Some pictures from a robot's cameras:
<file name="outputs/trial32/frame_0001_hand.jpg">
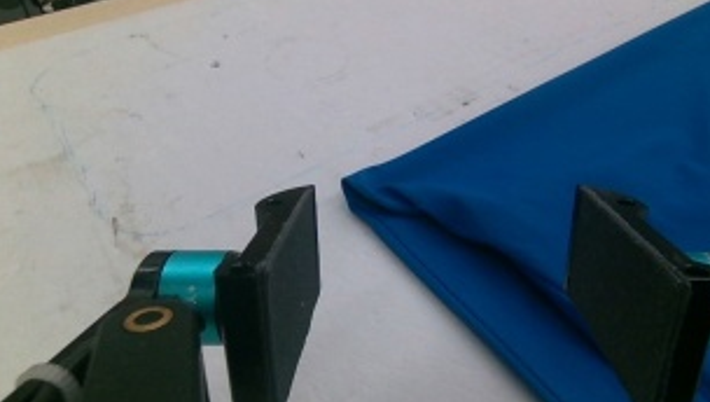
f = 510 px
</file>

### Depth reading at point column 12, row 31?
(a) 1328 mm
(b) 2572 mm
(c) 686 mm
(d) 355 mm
d

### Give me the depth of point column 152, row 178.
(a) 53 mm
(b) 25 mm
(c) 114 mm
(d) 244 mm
d

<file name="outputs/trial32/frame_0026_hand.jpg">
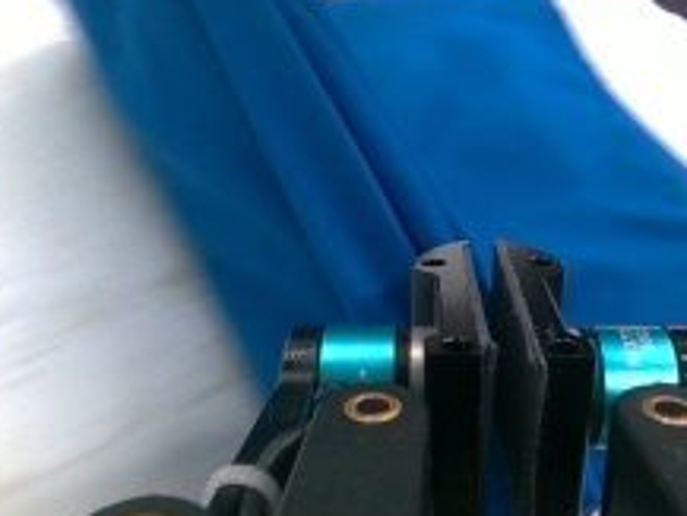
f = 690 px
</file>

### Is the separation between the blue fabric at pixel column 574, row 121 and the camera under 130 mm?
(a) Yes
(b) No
b

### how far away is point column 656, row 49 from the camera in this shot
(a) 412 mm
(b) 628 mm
a

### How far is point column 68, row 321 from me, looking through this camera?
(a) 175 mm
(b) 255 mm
a

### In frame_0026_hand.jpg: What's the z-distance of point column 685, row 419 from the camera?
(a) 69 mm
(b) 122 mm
a

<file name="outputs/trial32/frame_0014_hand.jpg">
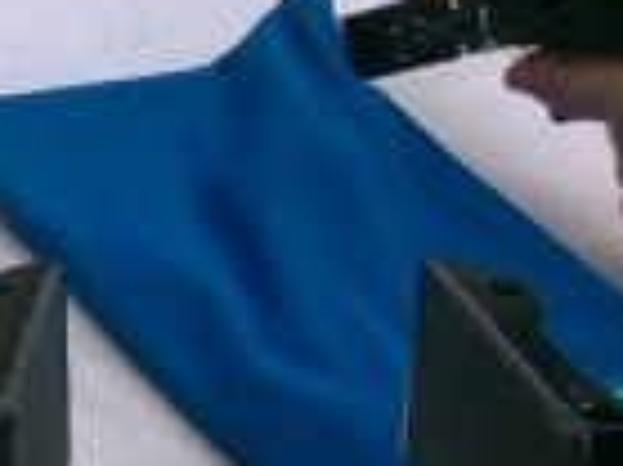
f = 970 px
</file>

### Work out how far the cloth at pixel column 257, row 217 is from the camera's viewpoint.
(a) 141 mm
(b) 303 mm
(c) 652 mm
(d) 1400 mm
b

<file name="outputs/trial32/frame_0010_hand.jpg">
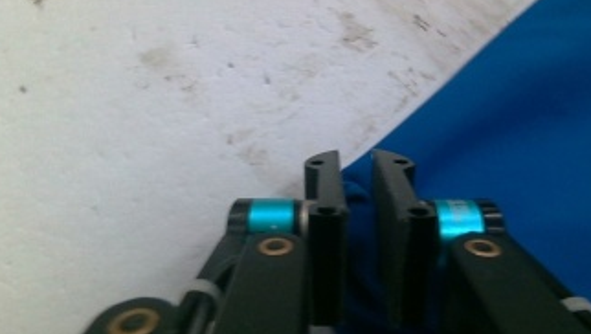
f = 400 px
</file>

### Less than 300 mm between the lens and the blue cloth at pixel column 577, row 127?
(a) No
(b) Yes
b

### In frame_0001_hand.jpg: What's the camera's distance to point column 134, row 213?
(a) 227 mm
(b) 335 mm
a

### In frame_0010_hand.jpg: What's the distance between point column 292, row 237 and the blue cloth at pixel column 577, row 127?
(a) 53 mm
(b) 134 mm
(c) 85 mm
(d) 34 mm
b

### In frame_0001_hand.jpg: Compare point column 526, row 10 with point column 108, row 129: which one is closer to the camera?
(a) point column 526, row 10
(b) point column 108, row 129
b

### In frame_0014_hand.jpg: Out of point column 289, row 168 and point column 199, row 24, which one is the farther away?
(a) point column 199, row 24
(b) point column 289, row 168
a

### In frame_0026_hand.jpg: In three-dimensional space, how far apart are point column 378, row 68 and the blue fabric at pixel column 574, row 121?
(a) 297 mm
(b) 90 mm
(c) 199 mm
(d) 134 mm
b

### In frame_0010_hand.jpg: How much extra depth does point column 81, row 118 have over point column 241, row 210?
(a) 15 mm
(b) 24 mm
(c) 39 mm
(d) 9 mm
c

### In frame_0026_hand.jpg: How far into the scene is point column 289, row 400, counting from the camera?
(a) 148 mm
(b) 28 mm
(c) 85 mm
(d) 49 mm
c

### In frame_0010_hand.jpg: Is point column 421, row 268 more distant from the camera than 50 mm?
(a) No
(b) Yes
b

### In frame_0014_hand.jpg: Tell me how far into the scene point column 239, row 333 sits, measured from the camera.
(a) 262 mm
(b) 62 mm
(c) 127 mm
a

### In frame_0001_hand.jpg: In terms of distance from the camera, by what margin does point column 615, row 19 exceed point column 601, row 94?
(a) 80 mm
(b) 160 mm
a

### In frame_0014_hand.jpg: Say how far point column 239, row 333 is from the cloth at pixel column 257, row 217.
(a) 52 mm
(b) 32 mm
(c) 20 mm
a

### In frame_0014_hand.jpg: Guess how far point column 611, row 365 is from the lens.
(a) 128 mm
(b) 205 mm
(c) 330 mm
c

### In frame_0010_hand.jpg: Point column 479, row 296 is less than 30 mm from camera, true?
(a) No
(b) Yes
a

